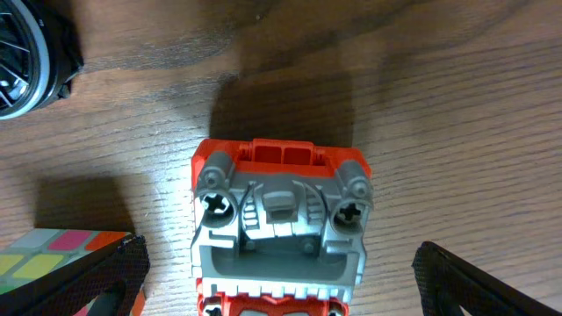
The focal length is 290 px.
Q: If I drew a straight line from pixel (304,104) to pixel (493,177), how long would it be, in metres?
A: I get 0.103 metres.
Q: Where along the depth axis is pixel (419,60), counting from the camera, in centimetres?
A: It's 12.2 centimetres away.
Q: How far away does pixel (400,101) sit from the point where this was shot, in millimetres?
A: The depth is 128 millimetres.
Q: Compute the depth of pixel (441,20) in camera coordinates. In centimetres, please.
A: It's 11.7 centimetres away.
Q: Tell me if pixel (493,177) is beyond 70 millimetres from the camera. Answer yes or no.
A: yes
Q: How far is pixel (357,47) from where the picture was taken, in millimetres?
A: It's 120 millimetres away.
